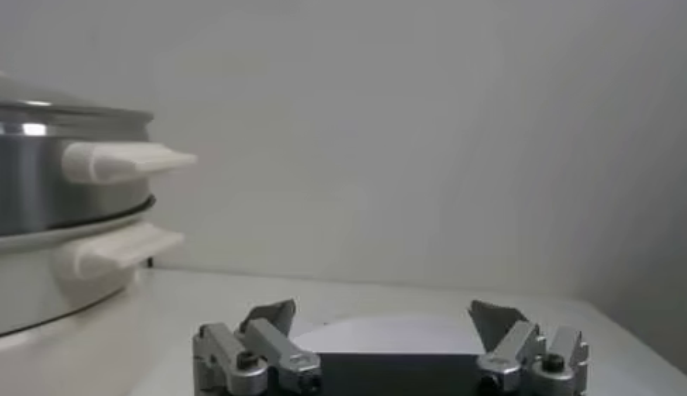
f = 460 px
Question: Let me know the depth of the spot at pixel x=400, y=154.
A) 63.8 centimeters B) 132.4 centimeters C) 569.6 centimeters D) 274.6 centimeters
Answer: A

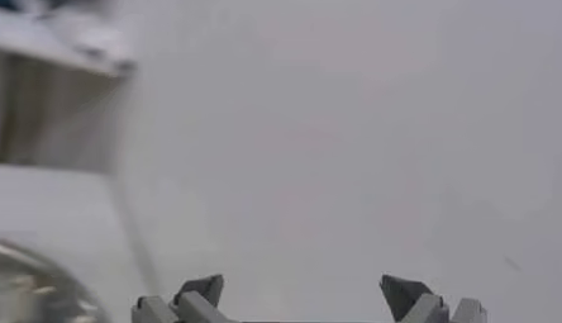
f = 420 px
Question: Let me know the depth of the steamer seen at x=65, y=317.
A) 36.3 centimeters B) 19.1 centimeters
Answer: A

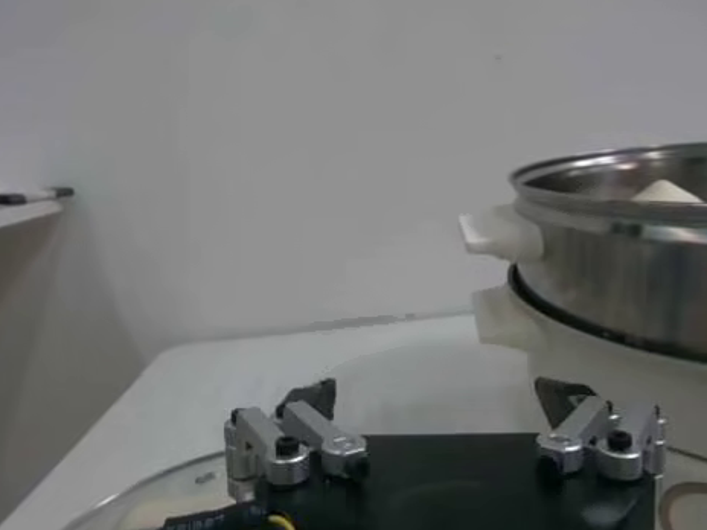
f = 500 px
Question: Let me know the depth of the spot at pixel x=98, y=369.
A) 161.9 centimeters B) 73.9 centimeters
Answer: B

